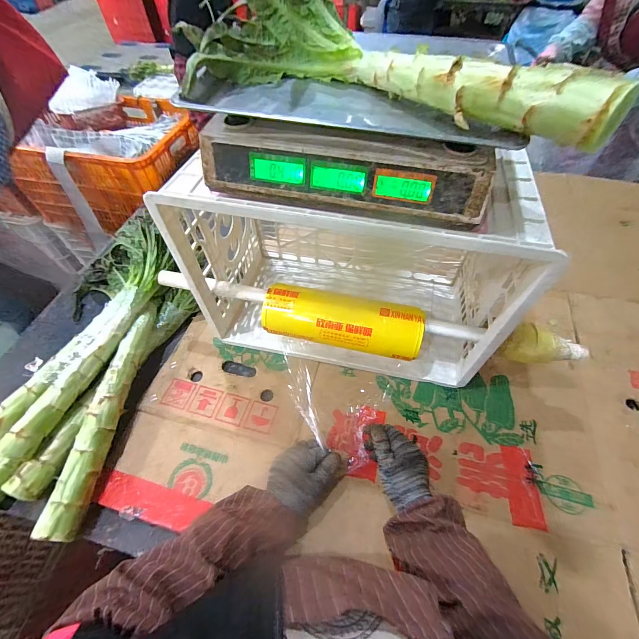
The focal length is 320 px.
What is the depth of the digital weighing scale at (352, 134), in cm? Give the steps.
Endpoints: (209, 121), (527, 141)
Real size ≈ 42.1 cm
Apparent size = √((527 - 209)² + (141 - 121)²) = 319 px
Distance = focal length · real size / apparent size = 320 · 42.1 / 319 = 42.2 cm
